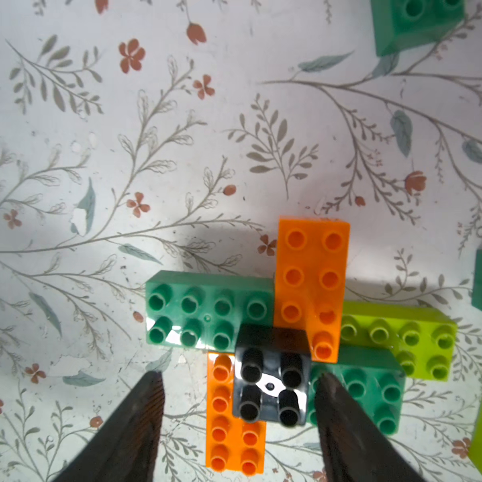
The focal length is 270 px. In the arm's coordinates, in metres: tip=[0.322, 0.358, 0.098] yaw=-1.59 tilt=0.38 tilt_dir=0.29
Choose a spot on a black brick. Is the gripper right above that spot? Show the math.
Black brick: at (269, 383)
Spot straight below the gripper: (244, 372)
Error right in the image ≈ 0.009 m
Error up in the image ≈ -0.005 m
Image right, in the arm's axes = (cos(yaw), sin(yaw)) = (cos(-1.59), sin(-1.59)) = (-0.019, -1.000)
Image up, in the arm's axes = (-sin(yaw), cos(yaw)) = (1.000, -0.019)
Move = error right × image right + error up × image up = 0.009 × (-0.019, -1.000) + (-0.005) × (1.000, -0.019) = (-0.005, -0.009) m
Goal = tip + move = (0.322, 0.358) + (-0.005, -0.009) = (0.317, 0.349) m
Length of the move = √((-0.005)² + (-0.009)²) = 0.010 m
Lined up (within 0.02 m)? 0.010 < 0.02, so yes
